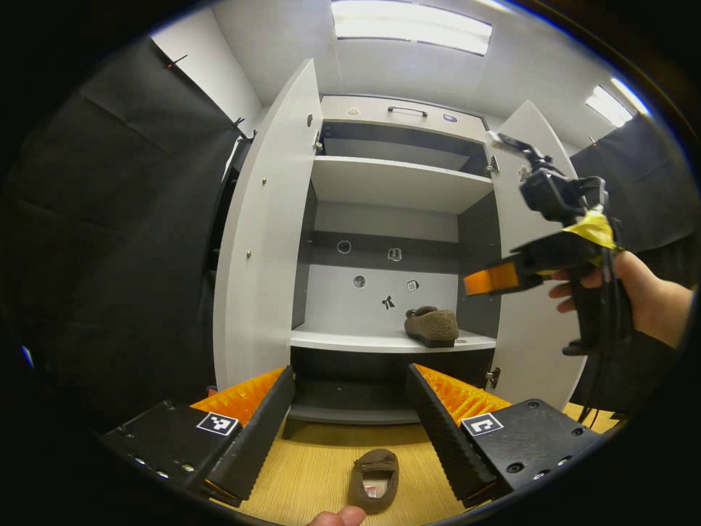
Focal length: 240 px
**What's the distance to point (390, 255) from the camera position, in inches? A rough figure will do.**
28 inches

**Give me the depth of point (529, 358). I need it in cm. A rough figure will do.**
31 centimeters

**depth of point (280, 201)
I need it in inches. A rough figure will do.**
13 inches

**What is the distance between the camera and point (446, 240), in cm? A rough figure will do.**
71 centimeters

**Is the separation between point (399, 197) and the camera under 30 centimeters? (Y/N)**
N

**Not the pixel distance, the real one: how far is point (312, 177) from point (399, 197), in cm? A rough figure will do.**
26 centimeters

